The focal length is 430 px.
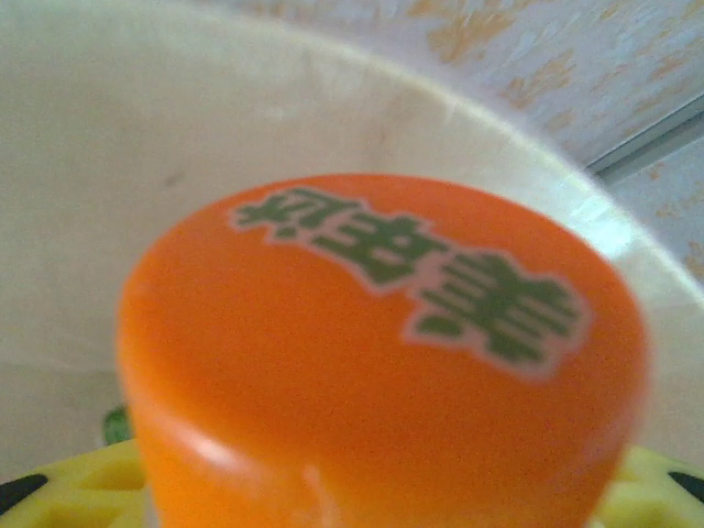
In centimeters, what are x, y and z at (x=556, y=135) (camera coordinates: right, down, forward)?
(15.2, -9.4, 31.3)

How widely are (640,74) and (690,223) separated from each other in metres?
0.31

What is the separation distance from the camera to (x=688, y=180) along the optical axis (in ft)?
1.53

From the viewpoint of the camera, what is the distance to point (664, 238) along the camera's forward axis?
0.50m

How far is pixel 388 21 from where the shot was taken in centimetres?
11.3

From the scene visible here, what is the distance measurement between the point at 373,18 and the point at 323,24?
0.01 metres

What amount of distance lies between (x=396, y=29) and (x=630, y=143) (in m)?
0.46

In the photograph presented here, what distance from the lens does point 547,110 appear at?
0.25 meters

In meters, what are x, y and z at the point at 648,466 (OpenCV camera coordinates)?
(0.044, 0.030, 0.063)

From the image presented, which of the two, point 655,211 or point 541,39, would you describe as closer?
point 541,39

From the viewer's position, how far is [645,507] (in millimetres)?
56

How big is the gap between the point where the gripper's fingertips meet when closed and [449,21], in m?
0.11

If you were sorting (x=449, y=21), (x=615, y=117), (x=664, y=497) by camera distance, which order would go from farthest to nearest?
(x=615, y=117) → (x=449, y=21) → (x=664, y=497)

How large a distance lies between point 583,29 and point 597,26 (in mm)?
10

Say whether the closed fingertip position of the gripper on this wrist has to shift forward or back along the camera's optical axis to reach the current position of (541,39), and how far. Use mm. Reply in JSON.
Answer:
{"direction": "forward", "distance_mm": 65}

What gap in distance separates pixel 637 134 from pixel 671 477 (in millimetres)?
503

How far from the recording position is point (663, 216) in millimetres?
498

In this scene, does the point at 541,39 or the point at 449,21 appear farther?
the point at 541,39

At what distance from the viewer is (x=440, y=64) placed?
0.14 metres

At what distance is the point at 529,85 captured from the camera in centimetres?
19.9

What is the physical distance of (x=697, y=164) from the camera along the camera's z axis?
453mm

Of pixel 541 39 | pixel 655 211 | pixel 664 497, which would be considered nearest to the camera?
pixel 664 497

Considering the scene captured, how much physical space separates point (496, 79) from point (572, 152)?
0.27 metres

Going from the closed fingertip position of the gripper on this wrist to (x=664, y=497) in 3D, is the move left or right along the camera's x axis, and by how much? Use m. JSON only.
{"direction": "right", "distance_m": 0.040}

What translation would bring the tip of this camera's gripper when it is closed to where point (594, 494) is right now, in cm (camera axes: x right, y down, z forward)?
(3.3, -0.3, -3.5)

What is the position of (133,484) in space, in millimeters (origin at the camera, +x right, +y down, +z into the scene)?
(-36, 38, 73)
